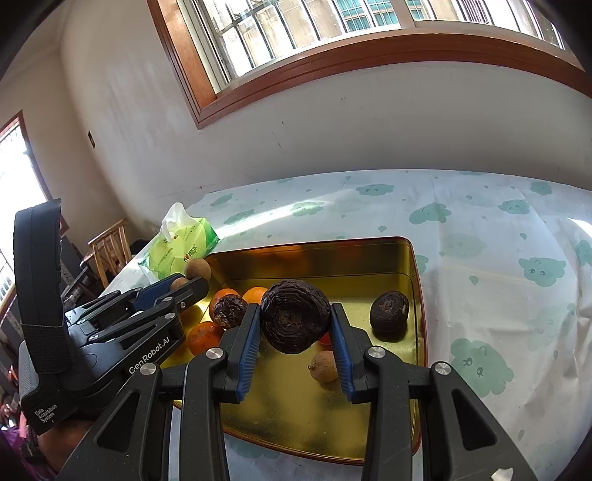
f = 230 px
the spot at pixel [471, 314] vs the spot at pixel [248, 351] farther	The spot at pixel [471, 314]
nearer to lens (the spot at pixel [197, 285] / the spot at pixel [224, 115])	The spot at pixel [197, 285]
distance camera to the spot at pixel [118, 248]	985 mm
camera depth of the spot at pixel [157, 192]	1258 mm
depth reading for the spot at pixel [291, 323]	108 mm
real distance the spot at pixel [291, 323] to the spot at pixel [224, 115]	756 mm
